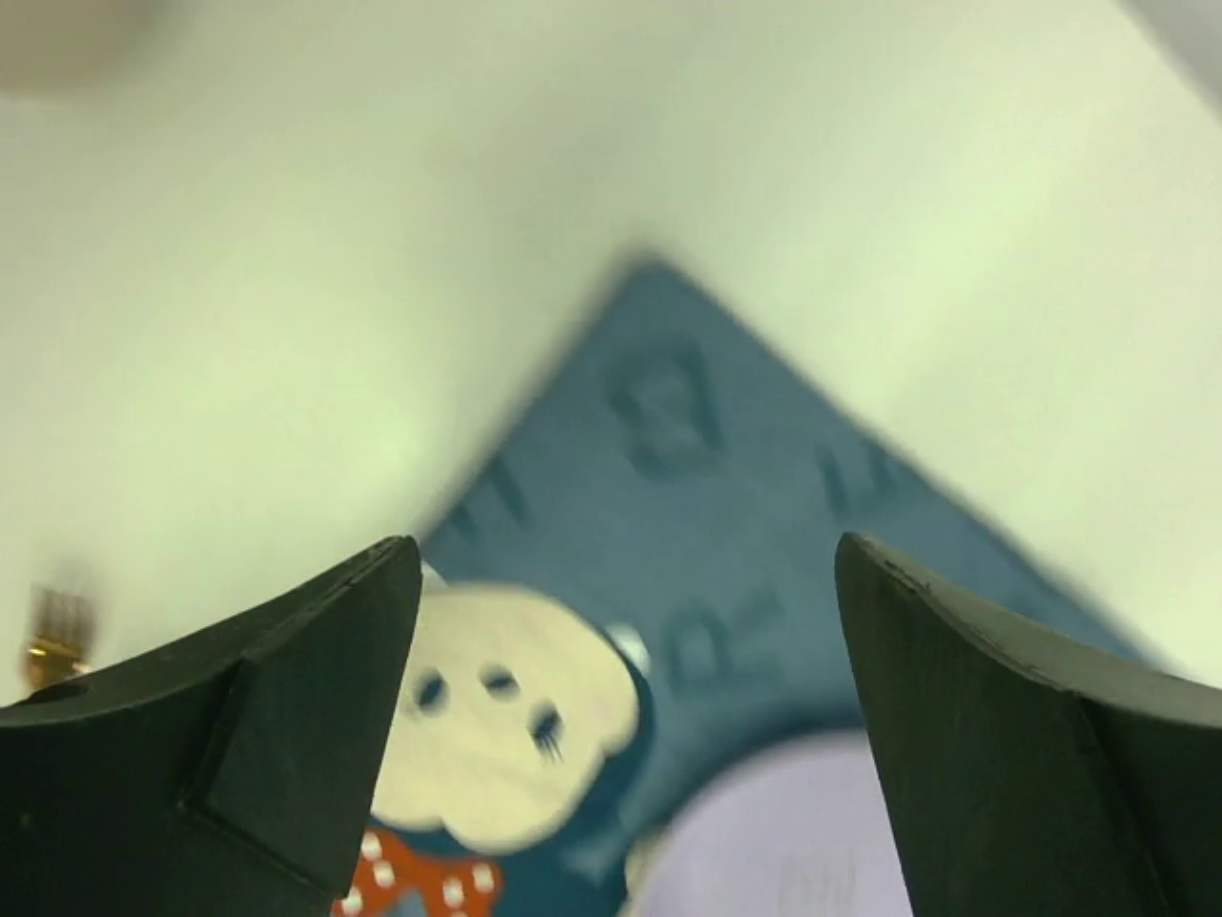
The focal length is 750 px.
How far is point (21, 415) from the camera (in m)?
0.301
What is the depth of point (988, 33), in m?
0.319
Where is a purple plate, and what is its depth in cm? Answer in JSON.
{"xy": [787, 835], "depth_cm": 37.0}
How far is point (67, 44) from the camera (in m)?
0.280
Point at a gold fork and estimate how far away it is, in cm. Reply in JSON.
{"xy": [58, 650], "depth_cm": 31.8}
